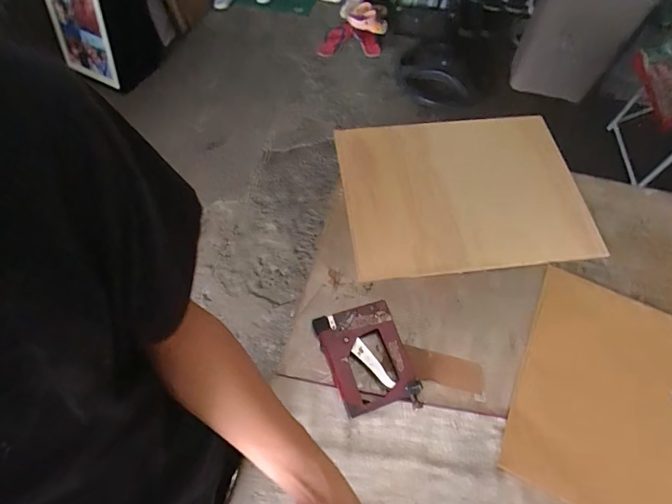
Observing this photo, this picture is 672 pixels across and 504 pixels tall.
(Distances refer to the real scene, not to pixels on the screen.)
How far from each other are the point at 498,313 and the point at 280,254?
0.988m

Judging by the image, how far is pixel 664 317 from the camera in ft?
2.229

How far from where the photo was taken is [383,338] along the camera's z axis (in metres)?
0.657

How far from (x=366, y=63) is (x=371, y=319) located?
169.3cm

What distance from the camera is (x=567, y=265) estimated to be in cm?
74.0

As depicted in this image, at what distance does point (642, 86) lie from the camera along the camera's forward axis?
165.6 cm

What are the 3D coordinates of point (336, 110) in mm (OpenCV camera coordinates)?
(2, -696, 2009)

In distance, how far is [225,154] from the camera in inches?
73.99

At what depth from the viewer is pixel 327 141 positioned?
1813mm

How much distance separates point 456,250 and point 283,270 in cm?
81.4

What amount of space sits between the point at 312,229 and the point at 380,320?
3.113 feet

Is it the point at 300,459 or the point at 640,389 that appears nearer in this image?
the point at 300,459

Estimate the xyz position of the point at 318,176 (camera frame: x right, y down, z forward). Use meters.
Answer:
(-0.074, -0.323, 1.748)

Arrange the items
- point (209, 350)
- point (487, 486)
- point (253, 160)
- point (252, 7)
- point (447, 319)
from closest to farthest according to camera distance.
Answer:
point (209, 350) < point (487, 486) < point (447, 319) < point (253, 160) < point (252, 7)

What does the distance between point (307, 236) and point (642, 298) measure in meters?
1.081

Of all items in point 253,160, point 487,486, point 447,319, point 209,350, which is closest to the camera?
point 209,350

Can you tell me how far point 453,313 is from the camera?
694 mm

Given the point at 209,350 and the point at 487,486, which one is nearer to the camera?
the point at 209,350

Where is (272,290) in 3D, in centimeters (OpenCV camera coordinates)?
(-23.5, 14.0, 149.9)

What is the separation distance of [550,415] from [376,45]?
2.132m

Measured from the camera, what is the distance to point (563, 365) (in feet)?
2.115

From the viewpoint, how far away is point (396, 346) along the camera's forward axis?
642mm

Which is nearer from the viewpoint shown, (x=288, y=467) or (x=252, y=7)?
(x=288, y=467)
